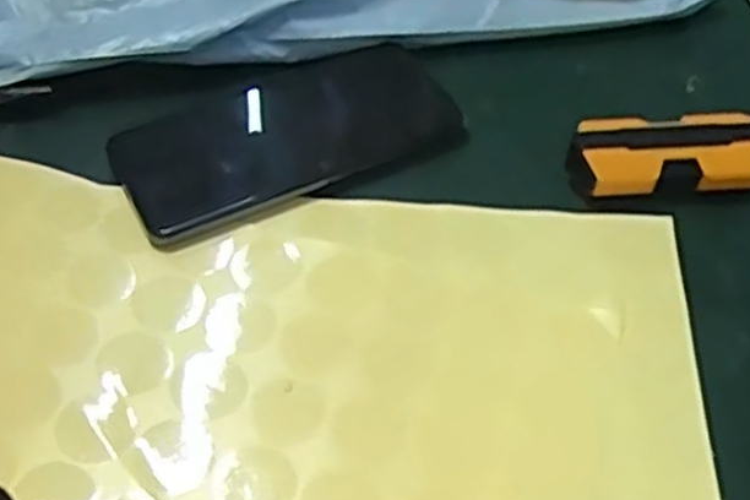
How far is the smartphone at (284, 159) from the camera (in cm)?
40.2
